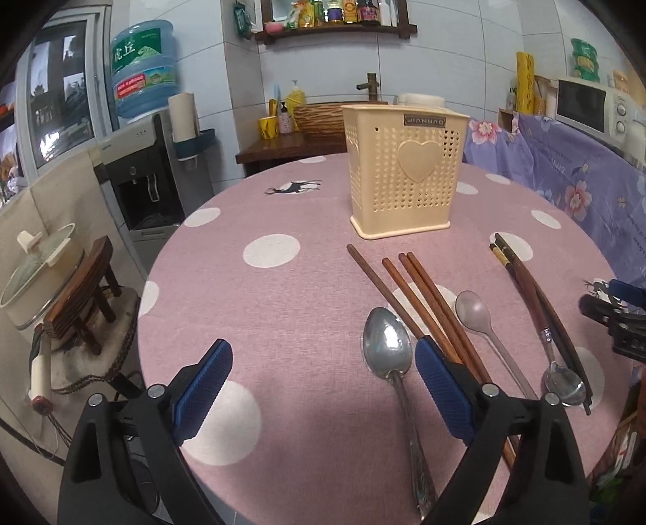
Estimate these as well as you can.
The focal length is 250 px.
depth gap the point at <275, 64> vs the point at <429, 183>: 640 millimetres.
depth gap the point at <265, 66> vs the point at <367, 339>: 735 millimetres.
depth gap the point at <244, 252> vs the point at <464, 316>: 114 millimetres.
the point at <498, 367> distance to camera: 148 millimetres.
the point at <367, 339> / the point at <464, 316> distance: 88 millimetres.
